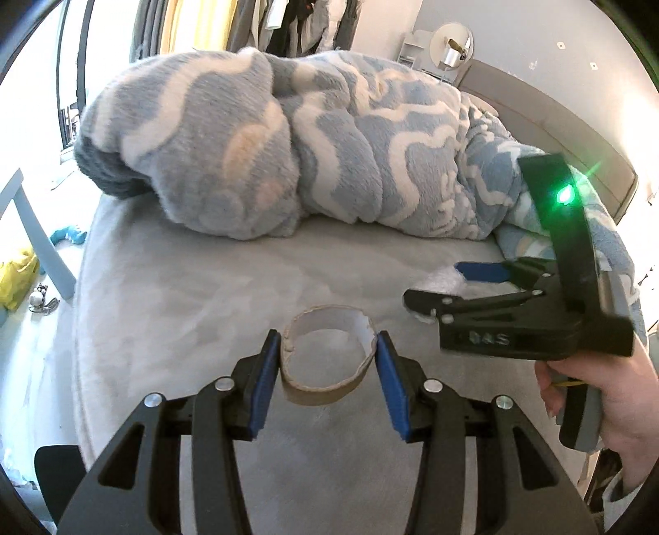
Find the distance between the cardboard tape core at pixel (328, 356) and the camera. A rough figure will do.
152mm

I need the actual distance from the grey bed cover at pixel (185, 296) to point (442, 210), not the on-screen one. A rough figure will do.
262mm

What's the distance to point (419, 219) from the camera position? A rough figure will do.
248mm

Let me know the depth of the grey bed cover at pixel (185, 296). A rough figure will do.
152mm

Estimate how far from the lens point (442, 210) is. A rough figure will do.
256mm

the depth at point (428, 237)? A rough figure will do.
290mm

